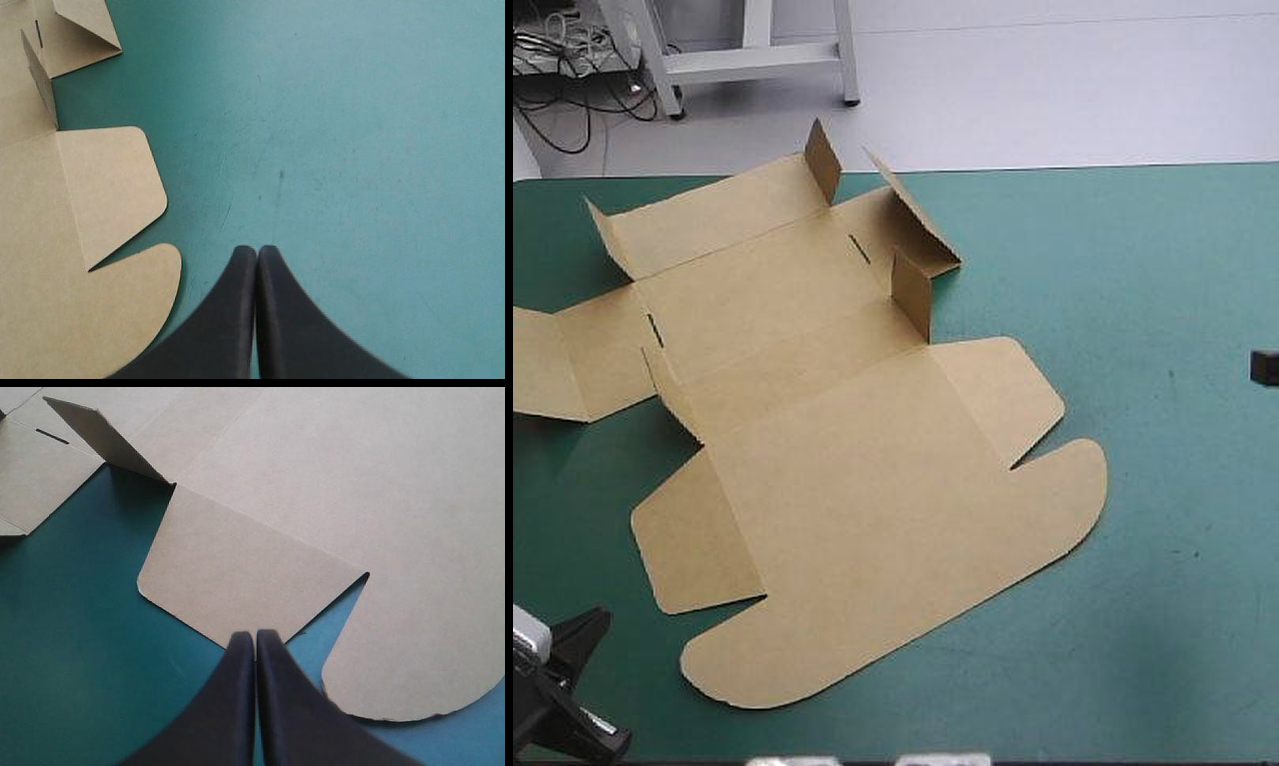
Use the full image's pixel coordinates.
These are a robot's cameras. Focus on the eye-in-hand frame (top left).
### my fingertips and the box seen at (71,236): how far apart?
367 millimetres

